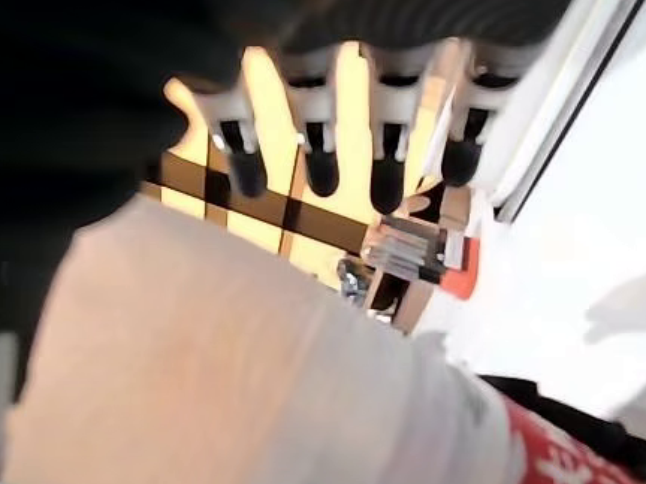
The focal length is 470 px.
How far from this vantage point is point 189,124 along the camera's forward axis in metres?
0.08

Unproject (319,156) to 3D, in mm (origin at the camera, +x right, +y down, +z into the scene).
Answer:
(-1, -33, 194)

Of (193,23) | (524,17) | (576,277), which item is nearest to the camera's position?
(193,23)

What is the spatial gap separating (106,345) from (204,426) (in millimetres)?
26

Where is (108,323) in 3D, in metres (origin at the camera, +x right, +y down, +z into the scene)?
(-0.045, 0.017, 0.098)

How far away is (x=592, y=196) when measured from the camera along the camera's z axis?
1.123 feet

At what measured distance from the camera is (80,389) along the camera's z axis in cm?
9.5

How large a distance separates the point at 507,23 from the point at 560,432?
0.09 metres

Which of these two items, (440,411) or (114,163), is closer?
(114,163)

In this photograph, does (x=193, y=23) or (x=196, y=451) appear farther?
(x=196, y=451)

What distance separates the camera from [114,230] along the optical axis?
0.338ft

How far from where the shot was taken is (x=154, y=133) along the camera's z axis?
0.219 ft

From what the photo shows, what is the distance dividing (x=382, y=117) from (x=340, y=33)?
10.1cm

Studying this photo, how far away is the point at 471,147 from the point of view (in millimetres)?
174

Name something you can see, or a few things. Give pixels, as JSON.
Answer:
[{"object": "bottle", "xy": [304, 435]}]

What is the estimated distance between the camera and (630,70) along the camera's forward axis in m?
0.34

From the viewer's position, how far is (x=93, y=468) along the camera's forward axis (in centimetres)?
9.4

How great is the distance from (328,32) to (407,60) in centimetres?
6.0
